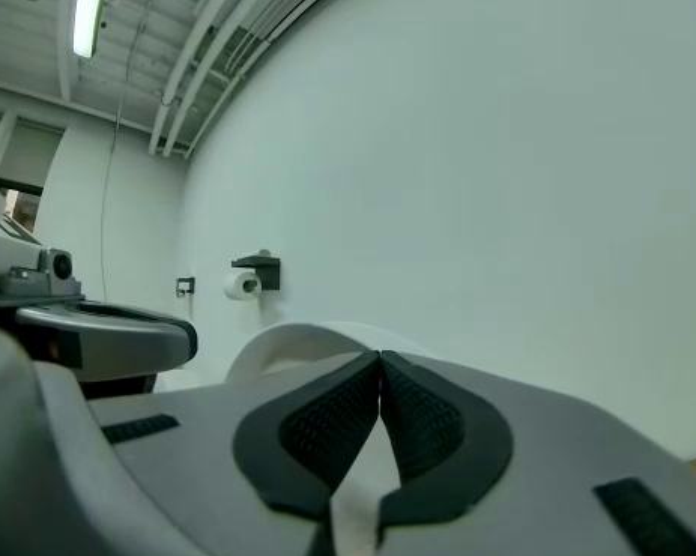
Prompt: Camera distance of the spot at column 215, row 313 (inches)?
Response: 43.6 inches

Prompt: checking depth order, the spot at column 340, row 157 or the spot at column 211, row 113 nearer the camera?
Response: The spot at column 340, row 157

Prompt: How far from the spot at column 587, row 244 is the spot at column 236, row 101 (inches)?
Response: 79.0 inches

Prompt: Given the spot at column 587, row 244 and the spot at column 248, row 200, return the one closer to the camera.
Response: The spot at column 587, row 244

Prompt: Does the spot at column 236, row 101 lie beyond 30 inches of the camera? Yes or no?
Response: Yes

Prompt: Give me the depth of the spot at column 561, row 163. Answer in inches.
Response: 8.8 inches

